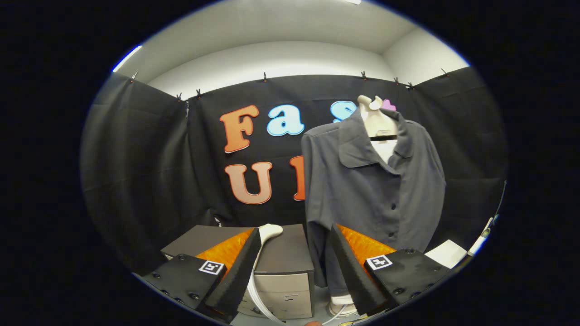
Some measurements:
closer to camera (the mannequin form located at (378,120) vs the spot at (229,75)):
The mannequin form located at (378,120)
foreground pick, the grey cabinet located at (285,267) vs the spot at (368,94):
The grey cabinet located at (285,267)
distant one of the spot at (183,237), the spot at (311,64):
The spot at (311,64)
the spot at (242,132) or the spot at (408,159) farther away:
The spot at (242,132)
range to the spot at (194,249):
37 centimetres
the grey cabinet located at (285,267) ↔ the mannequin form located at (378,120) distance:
54 centimetres
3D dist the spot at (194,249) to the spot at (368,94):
157 centimetres
